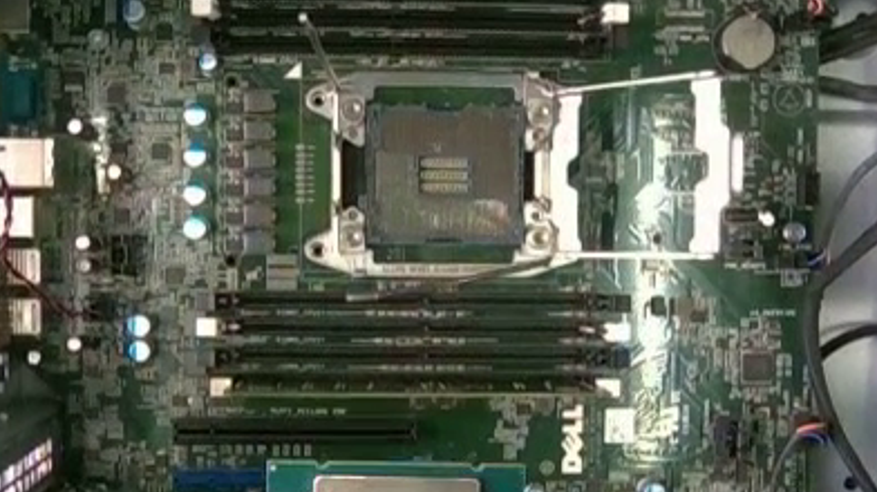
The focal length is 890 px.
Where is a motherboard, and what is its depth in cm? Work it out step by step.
Location: (444, 197)
Edges: (6, 288), (796, 311)
Apparent span = sqrt((796 - 6)**2 + (311 - 288)**2) = 790 px
Real span ~ 29.6 cm
Distance from the camera = focal length * real span / apparent span = 890 * 29.6 / 790 = 33.3 cm
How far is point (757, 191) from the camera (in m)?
0.337
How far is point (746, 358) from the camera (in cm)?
33.9
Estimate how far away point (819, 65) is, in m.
0.351
